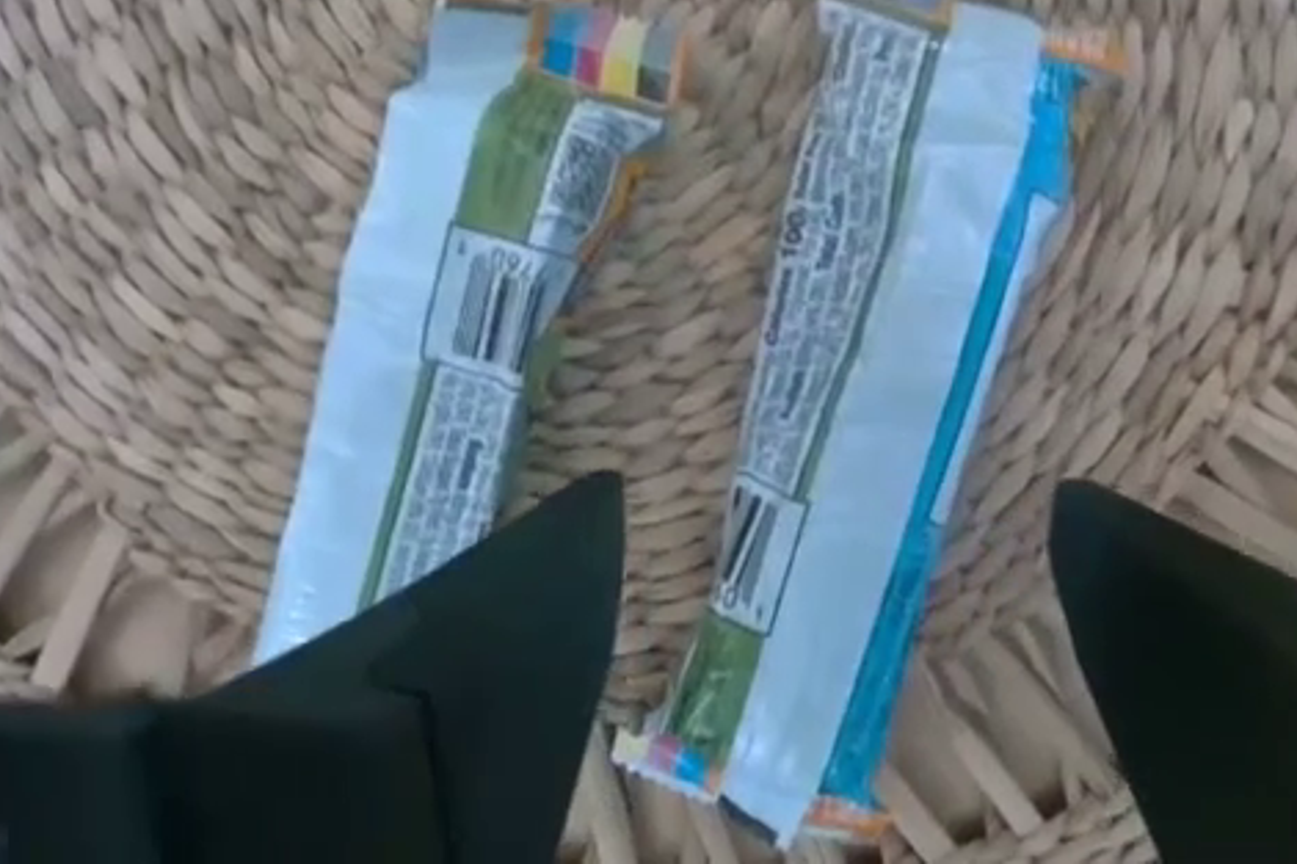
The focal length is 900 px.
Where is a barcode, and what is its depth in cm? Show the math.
Position in the image: (503, 280)
Edges: (488, 362), (514, 252)
Apparent size = √((514 - 488)² + (362 - 252)²) = 113 px
Physical size ≈ 1.6 cm
Depth = focal length × physical size / apparent size = 900 × 1.6 / 113 = 12.7 cm
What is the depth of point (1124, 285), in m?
0.133
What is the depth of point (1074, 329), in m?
0.135
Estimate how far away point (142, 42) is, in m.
0.144
